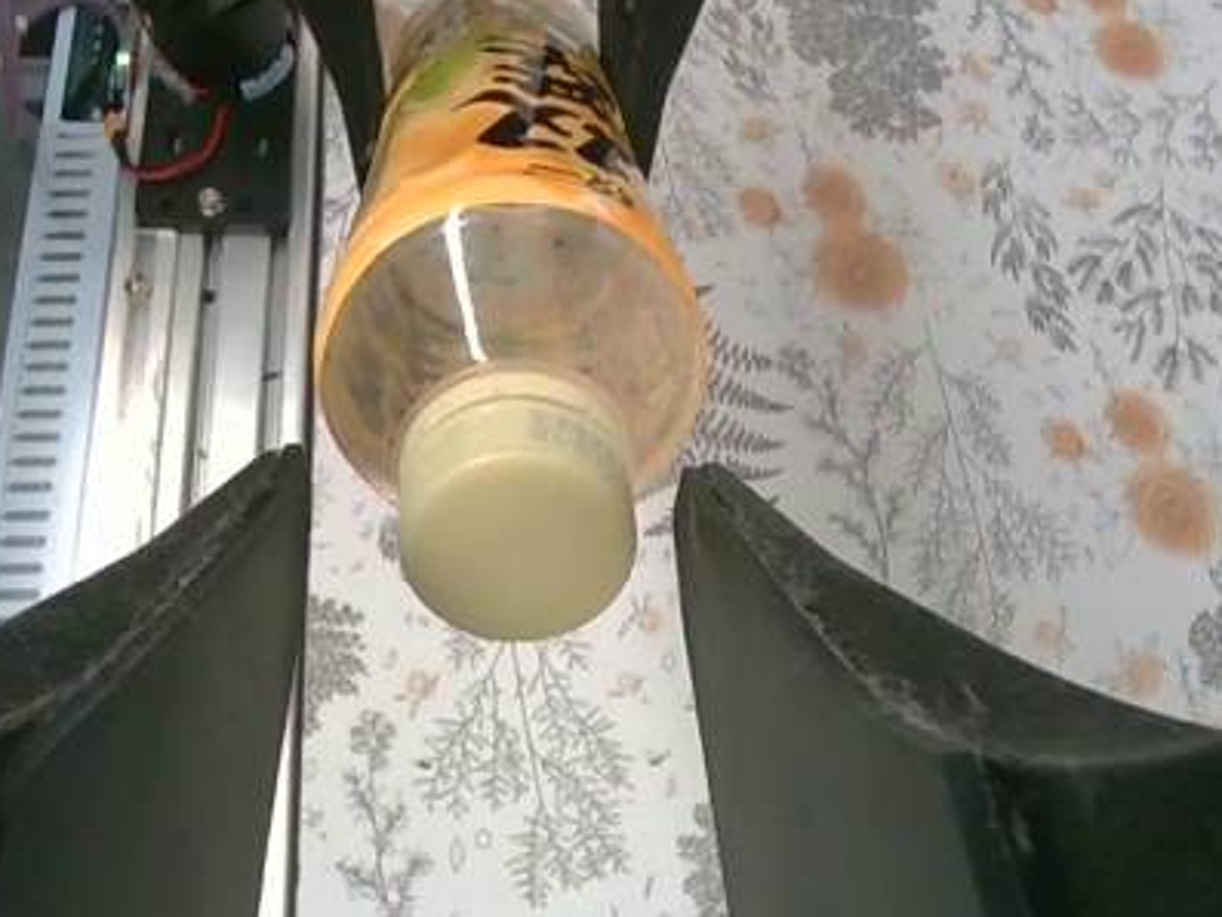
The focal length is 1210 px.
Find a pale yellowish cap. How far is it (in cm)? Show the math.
Position in the image: (515, 460)
Opposite edges: (517, 370), (517, 638)
Size in pixels = 638 − 370 = 268 px
Real size ≈ 3.4 cm
Distance from the camera = focal length × real size / size in pixels = 1210 × 3.4 / 268 = 15.4 cm
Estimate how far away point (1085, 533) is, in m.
0.53
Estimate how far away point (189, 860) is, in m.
0.09
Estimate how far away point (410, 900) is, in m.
0.44
